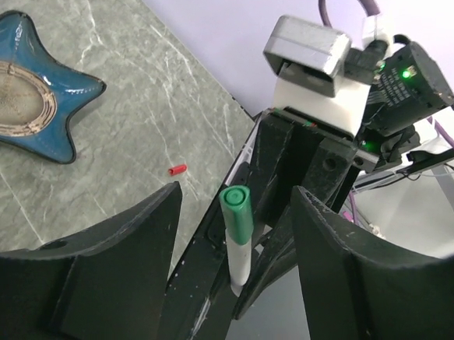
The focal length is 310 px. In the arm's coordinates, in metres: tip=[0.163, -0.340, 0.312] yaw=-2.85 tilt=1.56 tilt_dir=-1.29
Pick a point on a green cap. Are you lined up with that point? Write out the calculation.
Green cap: pixel (236, 196)
Spot straight below the gripper: (53, 299)
Error right in the image ≈ -0.013 m, ignoring height (the point only appears right of the landing spot because of the viewpoint)
Error up in the image ≈ -0.015 m, ignoring height (the point only appears above the landing spot because of the viewpoint)
Image right, in the arm's axes = (cos(yaw), sin(yaw)) = (cos(-2.85), sin(-2.85)) = (-0.958, -0.287)
Image up, in the arm's axes = (-sin(yaw), cos(yaw)) = (0.287, -0.958)
Move = error right * image right + error up * image up = -0.013 * (-0.958, -0.287) + (-0.015) * (0.287, -0.958) = (0.008, 0.018) m
Target = tip + move = (0.163, -0.340) + (0.008, 0.018) = (0.171, -0.322) m
Length of the move = sqrt(0.008^2 + 0.018^2) = 0.01970 m
Lined up (within 0.02 m)? 0.01970 < 0.02, so yes
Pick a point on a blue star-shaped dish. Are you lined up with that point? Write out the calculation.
Blue star-shaped dish: pixel (42, 91)
Spot straight below the gripper: (53, 299)
Error right in the image ≈ -0.111 m
Error up in the image ≈ 0.234 m
Image right, in the arm's axes = (cos(yaw), sin(yaw)) = (cos(-2.85), sin(-2.85)) = (-0.958, -0.287)
Image up, in the arm's axes = (-sin(yaw), cos(yaw)) = (0.287, -0.958)
Move = error right * image right + error up * image up = -0.111 * (-0.958, -0.287) + 0.234 * (0.287, -0.958) = (0.173, -0.192) m
Target = tip + move = (0.163, -0.340) + (0.173, -0.192) = (0.336, -0.532) m
Length of the move = sqrt(0.173^2 + (-0.192)^2) = 0.258 m
Lined up (within 0.02 m)? 0.258 >= 0.02, so no
